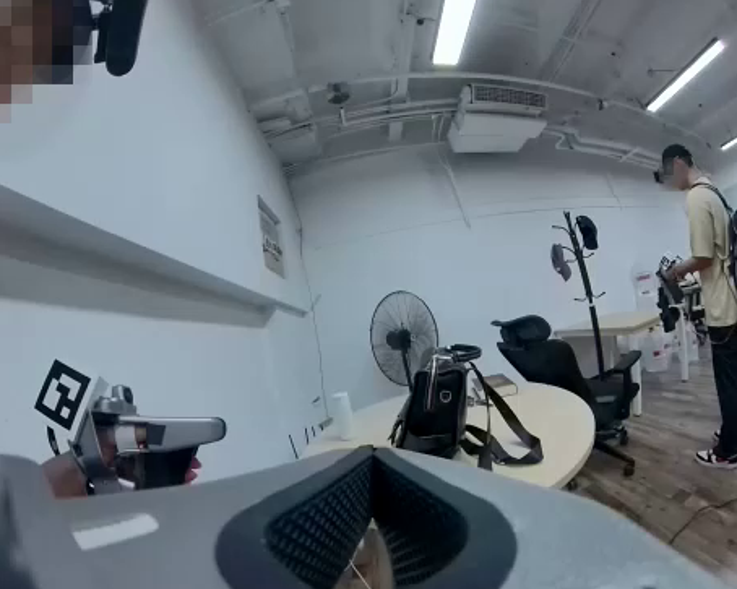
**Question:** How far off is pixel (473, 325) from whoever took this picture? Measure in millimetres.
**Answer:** about 2220 mm

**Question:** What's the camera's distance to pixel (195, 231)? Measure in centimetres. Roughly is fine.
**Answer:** about 85 cm

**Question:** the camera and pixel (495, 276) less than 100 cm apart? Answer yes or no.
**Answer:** no

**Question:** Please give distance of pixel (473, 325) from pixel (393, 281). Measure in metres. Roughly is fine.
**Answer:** about 0.88 m

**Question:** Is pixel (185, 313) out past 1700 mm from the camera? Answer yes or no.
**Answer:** no

